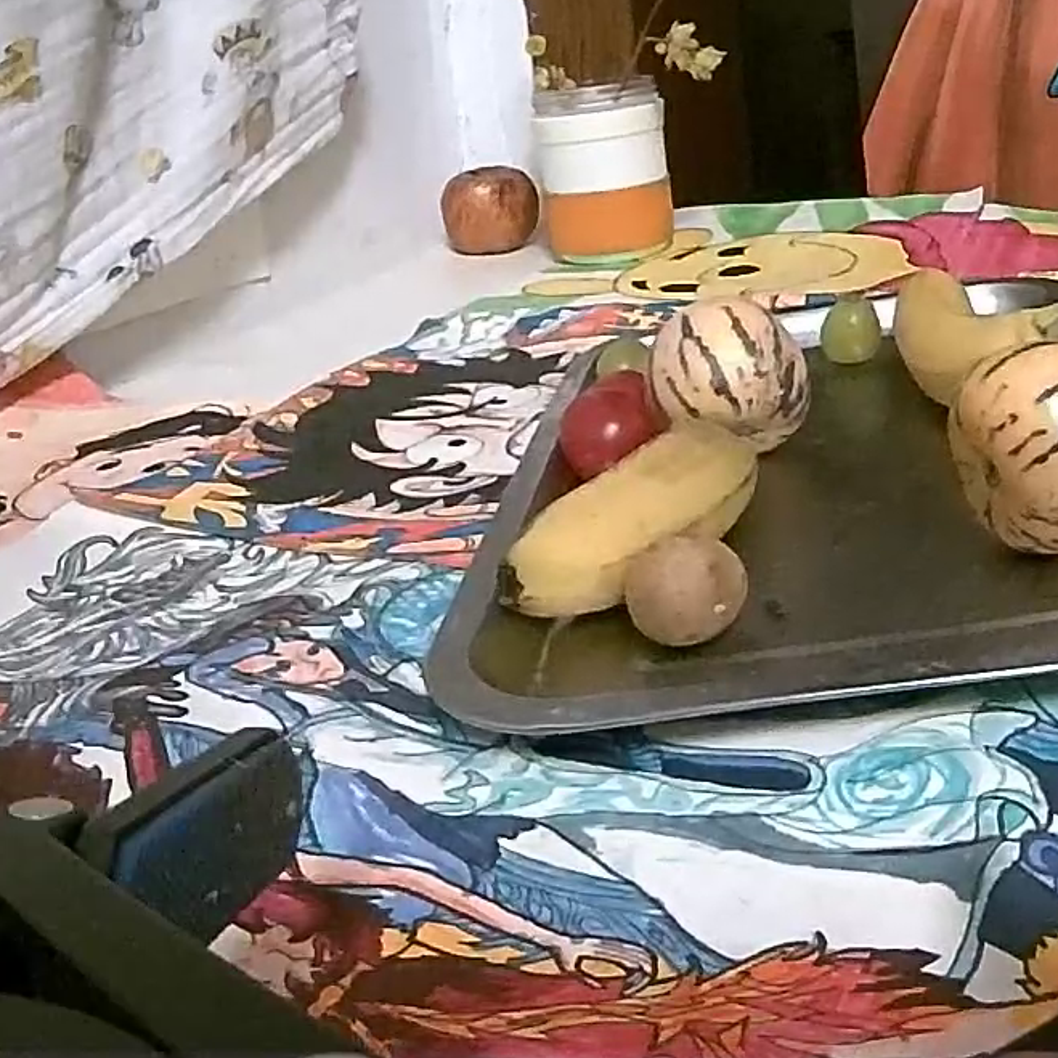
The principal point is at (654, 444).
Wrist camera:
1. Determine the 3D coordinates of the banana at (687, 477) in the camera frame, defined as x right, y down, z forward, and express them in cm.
[0.0, 0.7, 30.9]
